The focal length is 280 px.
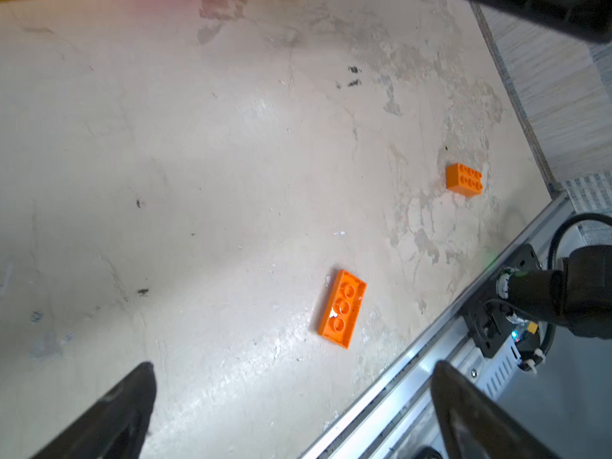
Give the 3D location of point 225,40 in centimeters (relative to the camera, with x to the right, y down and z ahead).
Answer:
(-8.2, -18.1, 27.1)

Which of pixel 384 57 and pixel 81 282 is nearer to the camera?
pixel 81 282

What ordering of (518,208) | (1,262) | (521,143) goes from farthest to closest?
(521,143)
(518,208)
(1,262)

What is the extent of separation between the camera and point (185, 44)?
25.2 centimetres

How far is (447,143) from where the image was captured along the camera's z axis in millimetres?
415

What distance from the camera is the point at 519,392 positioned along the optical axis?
398mm

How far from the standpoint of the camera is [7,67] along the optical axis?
188mm

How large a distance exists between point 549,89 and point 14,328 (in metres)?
0.79

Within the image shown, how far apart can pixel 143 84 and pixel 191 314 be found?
0.616ft

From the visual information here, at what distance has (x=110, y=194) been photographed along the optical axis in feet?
0.69

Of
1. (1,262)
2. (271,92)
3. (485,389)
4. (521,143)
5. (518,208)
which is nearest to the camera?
(1,262)

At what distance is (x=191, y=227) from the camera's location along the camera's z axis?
0.767 ft

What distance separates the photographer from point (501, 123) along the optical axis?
19.62 inches

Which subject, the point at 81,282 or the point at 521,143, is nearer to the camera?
the point at 81,282

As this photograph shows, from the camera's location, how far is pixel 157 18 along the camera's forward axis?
243mm

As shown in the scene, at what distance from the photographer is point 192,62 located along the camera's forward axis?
0.25 metres

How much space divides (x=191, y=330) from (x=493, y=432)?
207 mm

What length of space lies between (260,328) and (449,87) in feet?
1.44

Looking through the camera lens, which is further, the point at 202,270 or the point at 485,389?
the point at 485,389

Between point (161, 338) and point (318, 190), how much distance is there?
0.622ft

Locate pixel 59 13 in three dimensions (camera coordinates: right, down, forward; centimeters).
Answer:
(-19.9, -16.3, 20.7)

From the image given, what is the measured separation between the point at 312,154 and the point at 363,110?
0.10 m

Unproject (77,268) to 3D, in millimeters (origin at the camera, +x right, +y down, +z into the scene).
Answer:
(-164, 26, 194)
